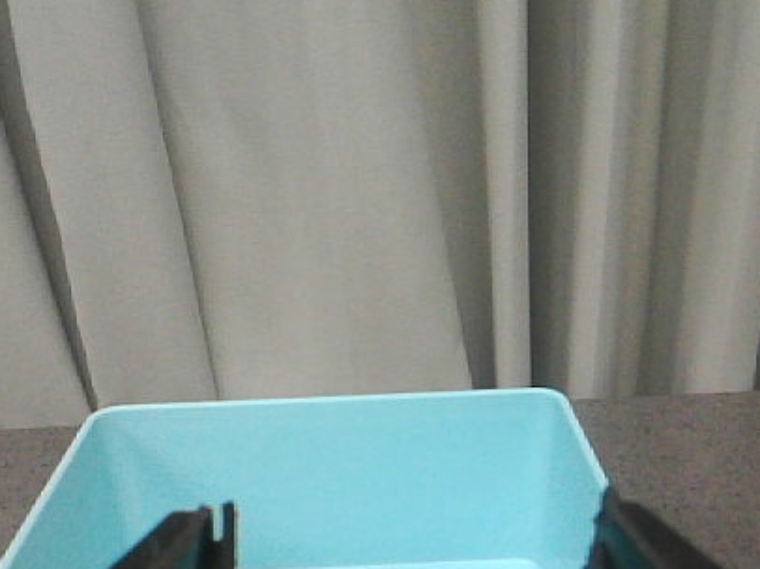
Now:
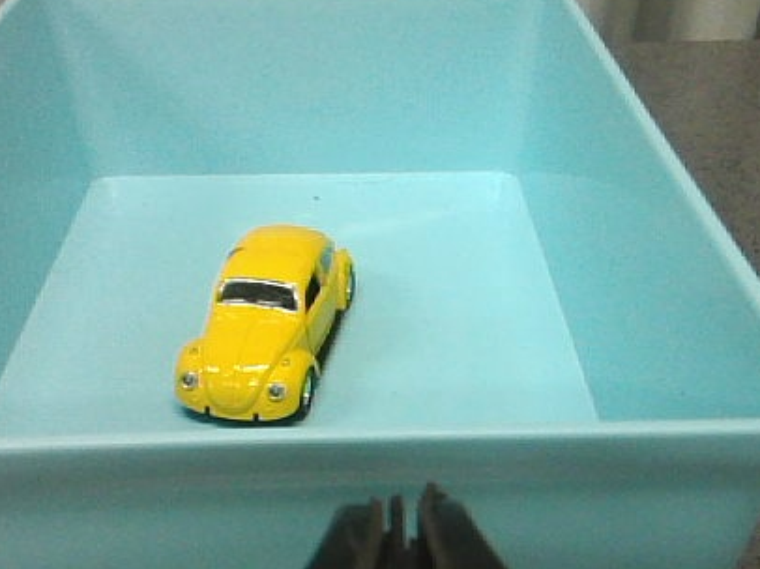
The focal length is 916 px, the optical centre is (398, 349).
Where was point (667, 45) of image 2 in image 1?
[672, 400]
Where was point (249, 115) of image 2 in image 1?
[283, 518]
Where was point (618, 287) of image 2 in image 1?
out of view
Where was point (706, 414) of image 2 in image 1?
out of view
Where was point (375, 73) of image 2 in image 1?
[400, 480]
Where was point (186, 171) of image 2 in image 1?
out of view
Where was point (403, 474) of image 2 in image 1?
out of view
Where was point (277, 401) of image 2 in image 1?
out of view
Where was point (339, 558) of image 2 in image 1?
on the gripper
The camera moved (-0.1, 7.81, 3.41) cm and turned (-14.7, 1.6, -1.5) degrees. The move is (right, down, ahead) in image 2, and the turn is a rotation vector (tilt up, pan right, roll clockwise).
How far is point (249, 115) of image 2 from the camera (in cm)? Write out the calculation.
Same point in image 1: (283, 518)
Lens distortion: small
With the camera's turn undone = (283, 518) rotated by (14.7, -1.6, 1.5) degrees = (257, 278)
Parallax in y = 278 − 115 = 163 px
Pixels from centre = 278 − 349 = -71 px
Depth = (focal length × move down − pixels from centre × move ahead) / parallax = (916 × 7.81 − (-71) × 3.41) / 163 = (7153.96 − (-242.11)) / 163 = 7396.07 / 163 = 45.4 cm
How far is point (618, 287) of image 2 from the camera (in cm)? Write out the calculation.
Same point in image 1: out of view, so can't triangulate
Depth by eye ≈ 30.7 cm
